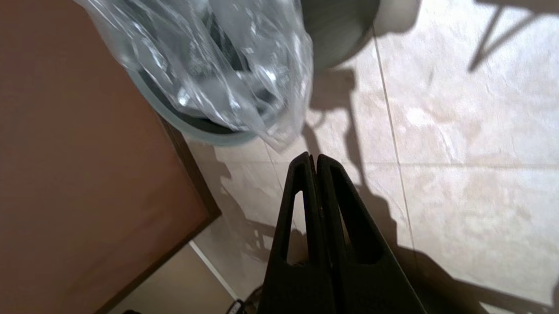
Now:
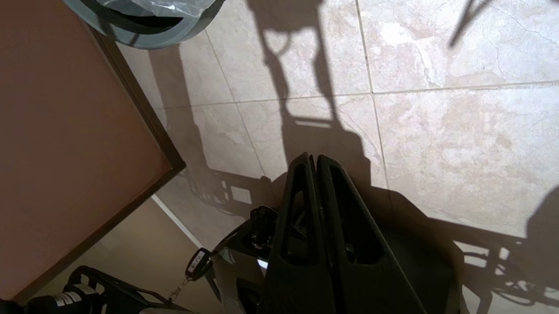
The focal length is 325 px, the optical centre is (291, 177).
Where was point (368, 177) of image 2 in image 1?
[394, 236]
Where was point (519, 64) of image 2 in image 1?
[533, 149]
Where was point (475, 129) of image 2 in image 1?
[496, 201]
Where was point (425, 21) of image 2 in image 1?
[446, 108]
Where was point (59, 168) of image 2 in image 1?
[114, 217]
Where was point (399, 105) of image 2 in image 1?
[423, 176]
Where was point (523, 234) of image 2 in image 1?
[549, 301]
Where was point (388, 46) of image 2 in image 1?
[412, 127]
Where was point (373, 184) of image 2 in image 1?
[399, 243]
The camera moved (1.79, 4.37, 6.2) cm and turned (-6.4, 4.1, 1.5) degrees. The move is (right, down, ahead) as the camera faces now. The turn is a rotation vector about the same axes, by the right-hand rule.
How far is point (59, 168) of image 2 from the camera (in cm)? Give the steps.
Same point in image 1: (114, 217)
Lens distortion: small
With the camera's turn undone = (114, 217) rotated by (6.4, -4.1, -1.5) degrees = (85, 186)
Parallax in x = 85 - 59 = 26 px
Pixels from centre = 85 - 291 = -206 px
Depth = (focal length * move right - pixels from centre * move ahead) / parallax = (325 * 1.79 - (-206) * 6.2) / 26 = (581.75 - (-1277.2)) / 26 = 1858.95 / 26 = 71.5 cm
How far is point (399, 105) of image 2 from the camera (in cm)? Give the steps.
Same point in image 1: (423, 176)
Lens distortion: small
With the camera's turn undone = (423, 176) rotated by (6.4, -4.1, -1.5) degrees = (397, 137)
Parallax in y = 137 - 105 = 32 px
Pixels from centre = 137 - 177 = -40 px
Depth = (focal length * move down - pixels from centre * move ahead) / parallax = (325 * 4.37 - (-40) * 6.2) / 32 = (1420.25 - (-248)) / 32 = 1668.25 / 32 = 52.1 cm
